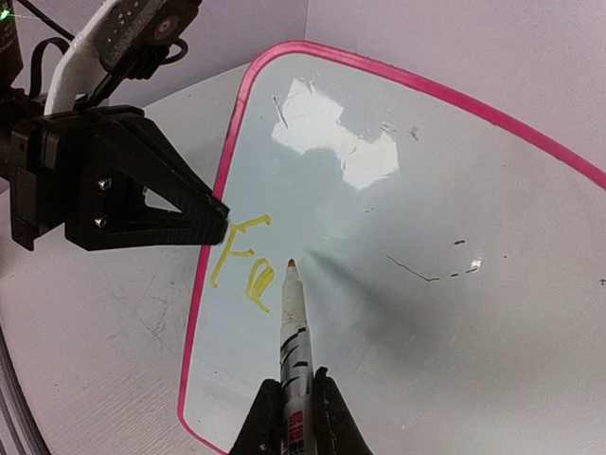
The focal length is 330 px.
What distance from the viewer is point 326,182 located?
0.429 feet

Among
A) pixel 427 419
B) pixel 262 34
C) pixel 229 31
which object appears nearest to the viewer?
pixel 427 419

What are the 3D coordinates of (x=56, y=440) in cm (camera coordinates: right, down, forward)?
(-25.0, 22.0, 22.8)

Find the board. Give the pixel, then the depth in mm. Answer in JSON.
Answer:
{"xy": [445, 314], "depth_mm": 130}

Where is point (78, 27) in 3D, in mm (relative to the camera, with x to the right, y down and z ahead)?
(-340, -315, 364)

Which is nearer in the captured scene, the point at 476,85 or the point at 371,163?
the point at 371,163

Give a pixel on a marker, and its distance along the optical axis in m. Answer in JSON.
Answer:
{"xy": [294, 332], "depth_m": 0.102}

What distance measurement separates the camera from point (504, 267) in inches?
4.54

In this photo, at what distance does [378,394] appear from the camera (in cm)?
15.7

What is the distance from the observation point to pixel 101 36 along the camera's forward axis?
0.377 ft

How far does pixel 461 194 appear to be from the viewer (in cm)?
11.3

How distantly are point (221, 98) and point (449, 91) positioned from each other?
511mm

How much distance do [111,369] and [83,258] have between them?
0.150 meters

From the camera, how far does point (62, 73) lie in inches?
4.56

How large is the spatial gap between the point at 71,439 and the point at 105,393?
6.9 centimetres

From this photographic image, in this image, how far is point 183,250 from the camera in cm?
36.9

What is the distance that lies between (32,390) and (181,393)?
0.217 metres

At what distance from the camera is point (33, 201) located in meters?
0.116

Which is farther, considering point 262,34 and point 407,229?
point 262,34
